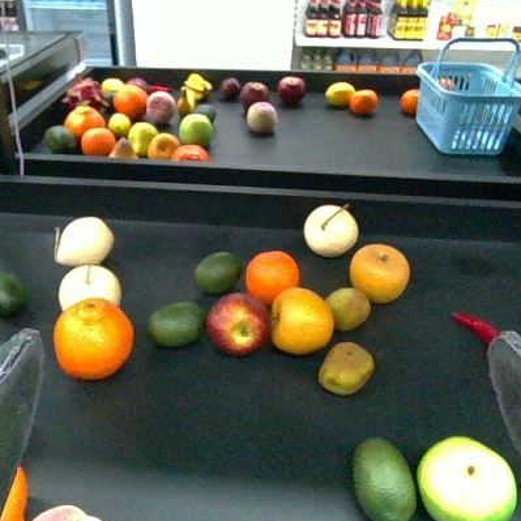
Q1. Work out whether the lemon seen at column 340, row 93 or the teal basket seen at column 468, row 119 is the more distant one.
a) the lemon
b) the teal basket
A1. a)

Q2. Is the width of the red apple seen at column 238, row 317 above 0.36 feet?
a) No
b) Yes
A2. a)

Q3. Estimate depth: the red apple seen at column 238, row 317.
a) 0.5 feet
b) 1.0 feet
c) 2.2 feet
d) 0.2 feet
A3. c)

